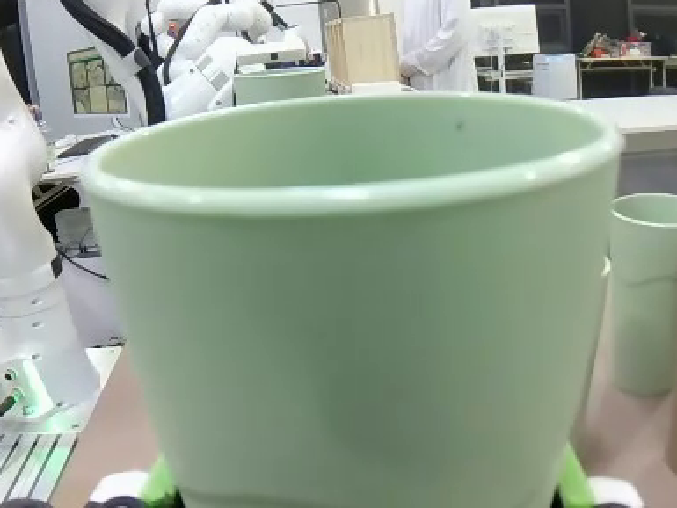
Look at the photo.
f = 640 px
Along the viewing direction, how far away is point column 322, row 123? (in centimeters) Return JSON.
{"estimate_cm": 12.3}
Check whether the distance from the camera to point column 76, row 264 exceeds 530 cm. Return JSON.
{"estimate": false}
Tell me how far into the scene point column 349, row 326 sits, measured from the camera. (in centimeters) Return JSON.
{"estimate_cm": 6.6}
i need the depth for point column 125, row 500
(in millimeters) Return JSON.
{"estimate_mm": 99}
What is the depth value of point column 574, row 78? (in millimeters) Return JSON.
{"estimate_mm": 4936}
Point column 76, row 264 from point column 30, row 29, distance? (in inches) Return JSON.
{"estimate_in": 178.1}
